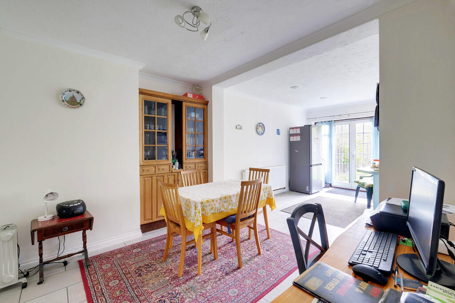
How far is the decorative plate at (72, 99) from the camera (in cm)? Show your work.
Endpoints: (60, 98), (85, 98)
Actual size ≈ 28.9 cm
Size in pixels = 85 − 60 = 25 px
Focal length ≈ 190 px
Depth = focal length × actual size ÷ size in pixels = 190 × 28.9 ÷ 25 = 219.6 cm
